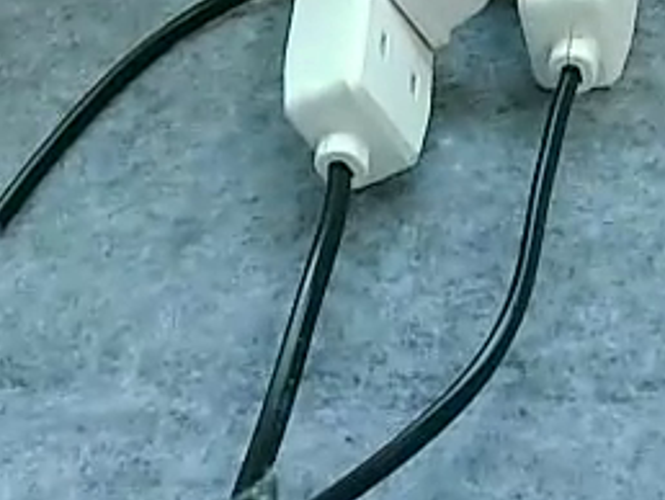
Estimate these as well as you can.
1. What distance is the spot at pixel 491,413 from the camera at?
approx. 20.8 centimeters
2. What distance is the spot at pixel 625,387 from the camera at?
approx. 20.7 centimeters
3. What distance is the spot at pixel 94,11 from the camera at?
approx. 30.7 centimeters
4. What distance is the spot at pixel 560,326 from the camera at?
approx. 21.8 centimeters
